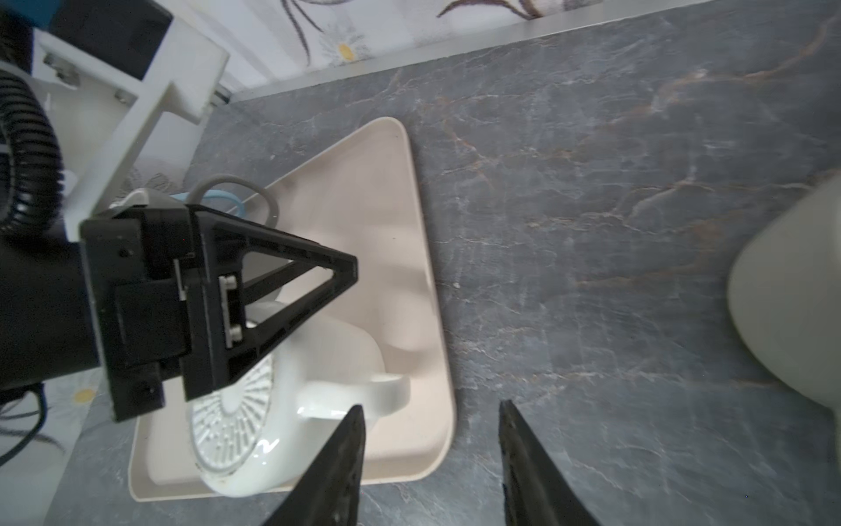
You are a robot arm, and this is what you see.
Q1. If the end effector wanted to touch the tray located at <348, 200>, how should it shift along each of its own axes (cm)?
A1. 7 centimetres to the left, then 0 centimetres up, then 21 centimetres forward

Q2. The handle located at <325, 399> within 3 centimetres of the fingers' ends? (Y/N)
A2. N

